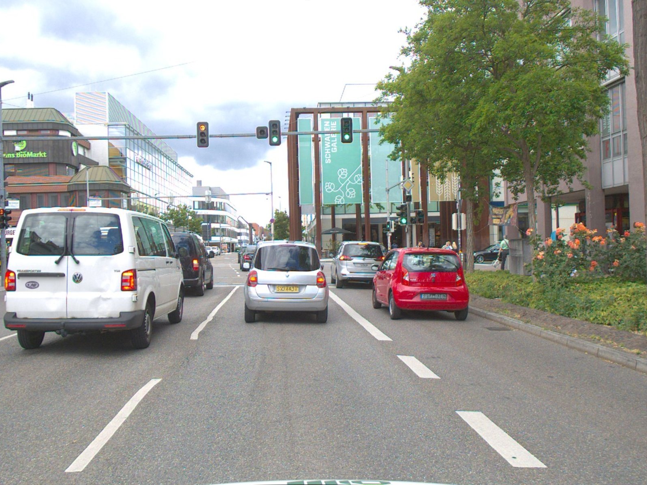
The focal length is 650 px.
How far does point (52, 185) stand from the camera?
212 feet

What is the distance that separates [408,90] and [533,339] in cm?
895

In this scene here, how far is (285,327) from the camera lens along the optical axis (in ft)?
39.9

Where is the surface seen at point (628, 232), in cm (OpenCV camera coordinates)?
(629, -21, 1366)

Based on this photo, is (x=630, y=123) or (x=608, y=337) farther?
(x=630, y=123)

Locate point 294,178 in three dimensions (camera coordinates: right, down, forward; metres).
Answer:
(-2.61, -5.46, 57.87)

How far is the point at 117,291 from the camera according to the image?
28.6 ft

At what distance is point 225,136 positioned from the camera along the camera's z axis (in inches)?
1097

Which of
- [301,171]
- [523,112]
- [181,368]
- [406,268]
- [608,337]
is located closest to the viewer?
[181,368]

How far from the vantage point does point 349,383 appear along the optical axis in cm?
728

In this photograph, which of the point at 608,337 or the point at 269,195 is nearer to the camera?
the point at 608,337

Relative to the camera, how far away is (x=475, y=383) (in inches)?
288

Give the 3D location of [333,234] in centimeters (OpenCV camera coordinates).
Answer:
(112, -91, 7325)

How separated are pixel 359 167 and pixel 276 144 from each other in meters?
31.3

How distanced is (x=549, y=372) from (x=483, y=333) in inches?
141

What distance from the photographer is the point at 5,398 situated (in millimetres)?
6445

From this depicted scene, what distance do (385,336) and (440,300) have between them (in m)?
2.66

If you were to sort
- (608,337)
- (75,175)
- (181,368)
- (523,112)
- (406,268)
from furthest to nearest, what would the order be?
(75,175)
(523,112)
(406,268)
(608,337)
(181,368)

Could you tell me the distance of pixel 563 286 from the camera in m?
12.9

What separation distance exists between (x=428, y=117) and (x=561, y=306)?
27.8 ft

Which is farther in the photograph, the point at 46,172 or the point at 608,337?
the point at 46,172

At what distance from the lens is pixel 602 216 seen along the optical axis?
26.2 metres

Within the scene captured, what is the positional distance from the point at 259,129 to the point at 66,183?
44.1 metres
